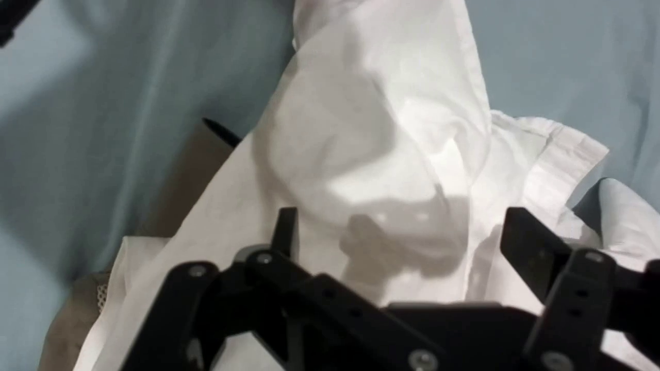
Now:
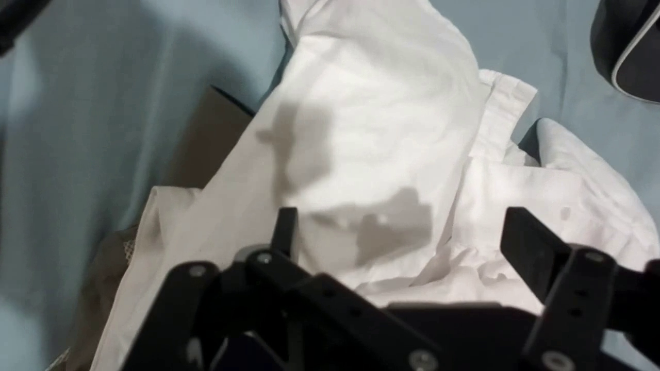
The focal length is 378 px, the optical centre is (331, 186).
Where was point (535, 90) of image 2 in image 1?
[605, 151]
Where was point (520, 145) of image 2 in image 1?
[575, 211]
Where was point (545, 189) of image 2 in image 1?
hidden
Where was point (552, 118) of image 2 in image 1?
[620, 180]
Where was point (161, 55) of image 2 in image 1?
[149, 79]
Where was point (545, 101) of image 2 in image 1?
[613, 158]
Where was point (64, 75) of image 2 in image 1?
[40, 96]
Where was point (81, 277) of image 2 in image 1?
[50, 319]
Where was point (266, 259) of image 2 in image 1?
on the gripper
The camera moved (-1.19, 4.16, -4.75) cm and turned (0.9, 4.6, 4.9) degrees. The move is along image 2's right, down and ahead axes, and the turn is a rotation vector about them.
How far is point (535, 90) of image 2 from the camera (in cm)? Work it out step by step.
In image 1: (605, 151)
Lens distortion: small
Without the rotation = (605, 151) rotated by (-0.9, -4.6, -4.9) degrees = (557, 138)
Disparity in y = 138 - 90 = 48 px
Pixels from centre = 138 - 186 = -48 px
Depth = (focal length * move down - pixels from centre * move ahead) / disparity = (378 * 4.16 - (-48) * (-4.75)) / 48 = (1572.48 - 228) / 48 = 1344.48 / 48 = 28.0 cm
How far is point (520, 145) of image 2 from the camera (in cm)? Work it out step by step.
In image 1: (575, 211)
Lens distortion: small
Without the rotation = (575, 211) rotated by (-0.9, -4.6, -4.9) degrees = (536, 197)
Disparity in y = 197 - 145 = 52 px
Pixels from centre = 197 - 186 = 11 px
Depth = (focal length * move down - pixels from centre * move ahead) / disparity = (378 * 4.16 - 11 * (-4.75)) / 52 = (1572.48 - (-52.25)) / 52 = 1624.73 / 52 = 31.2 cm
